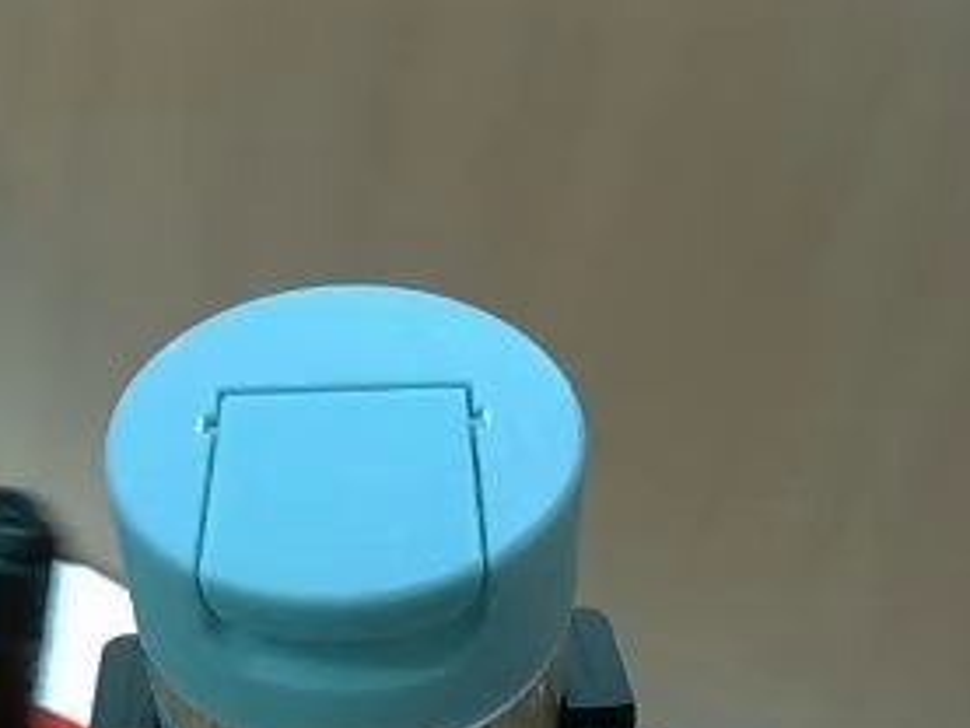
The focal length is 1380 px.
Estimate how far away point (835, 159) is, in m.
0.464
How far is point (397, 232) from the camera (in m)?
0.556
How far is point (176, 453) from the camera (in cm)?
12.6
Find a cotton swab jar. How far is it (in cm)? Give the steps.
Location: (344, 467)
Opposite edges: (143, 638), (569, 611)
Apparent span = √((569 − 143)² + (638 − 611)²) = 427 px
Actual span ≈ 3.8 cm
Depth = focal length × actual span ÷ apparent span = 1380 × 3.8 ÷ 427 = 12.3 cm
